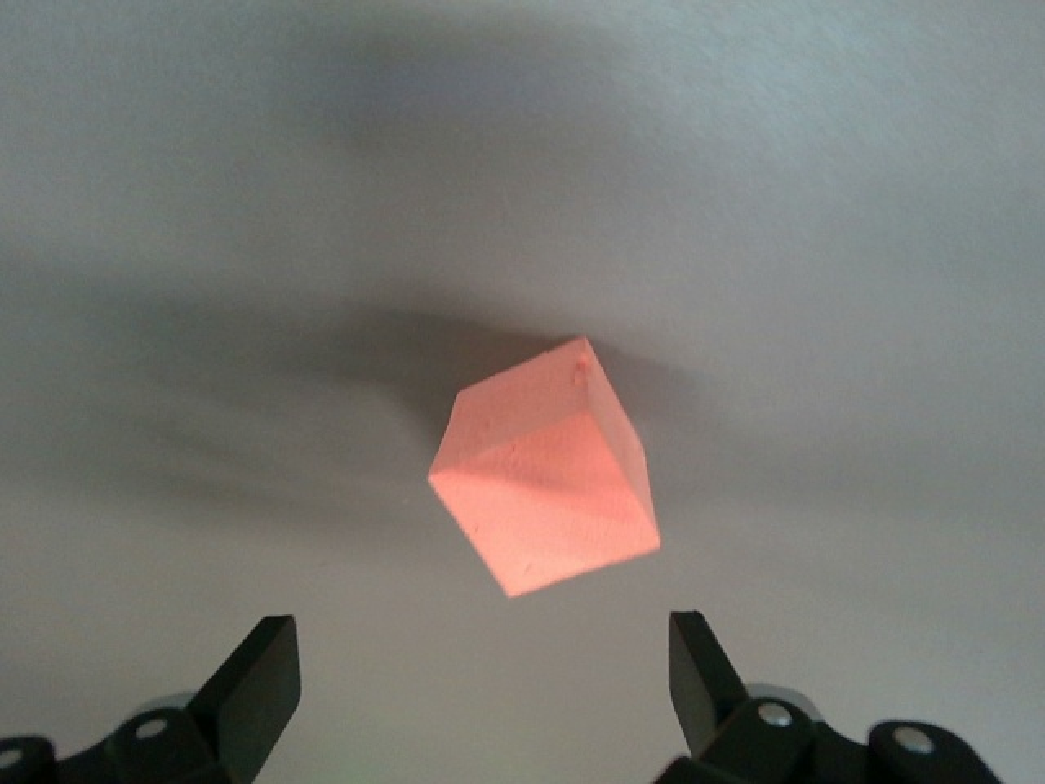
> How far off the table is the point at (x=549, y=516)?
Roughly 5.8cm.
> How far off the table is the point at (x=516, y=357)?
Roughly 0.0cm.
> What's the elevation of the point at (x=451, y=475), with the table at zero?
Roughly 6.0cm.
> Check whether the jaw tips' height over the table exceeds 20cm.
No.
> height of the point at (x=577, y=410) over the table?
Roughly 5.6cm.
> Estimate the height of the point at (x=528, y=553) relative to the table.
Roughly 5.8cm.
